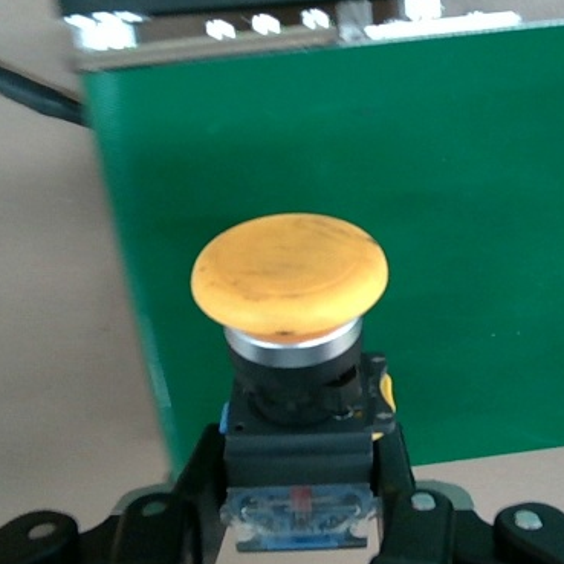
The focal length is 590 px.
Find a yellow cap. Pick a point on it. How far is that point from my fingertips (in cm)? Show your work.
Where the fingertips would meet: pixel (303, 456), depth ≈ 16.4 cm
Yellow cap: pixel (283, 278), depth ≈ 11.8 cm
Ahead = object depth - fingertip depth = 11.8 - 16.4 = -4.6 cm
Right of the fingertips ≈ -0.1 cm
Down from the fingertips ≈ -5.3 cm
Straight-line distance = sqrt(ahead^2 + right^2 + down^2) = sqrt((-4.6)^2 + (-0.1)^2 + (-5.3)^2) = 7.0 cm
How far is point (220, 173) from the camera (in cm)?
18.3
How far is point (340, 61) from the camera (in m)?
0.174
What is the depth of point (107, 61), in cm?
17.4
